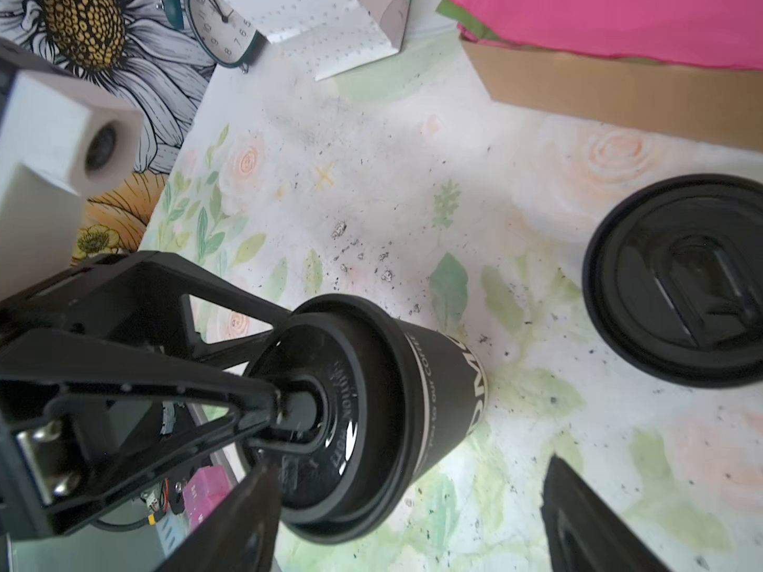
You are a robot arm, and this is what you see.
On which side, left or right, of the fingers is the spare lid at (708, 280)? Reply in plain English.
To grasp the spare lid at (708, 280), the jaws have to slide right.

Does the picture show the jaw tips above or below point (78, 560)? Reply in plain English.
The jaw tips appear above point (78, 560) in the picture.

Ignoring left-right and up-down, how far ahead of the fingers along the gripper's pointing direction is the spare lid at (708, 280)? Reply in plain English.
The spare lid at (708, 280) lies ahead of the gripper tips, along the gripper axis, by 6.9 cm.

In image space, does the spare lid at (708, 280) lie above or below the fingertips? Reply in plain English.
In the photo, the spare lid at (708, 280) is above the fingertips.

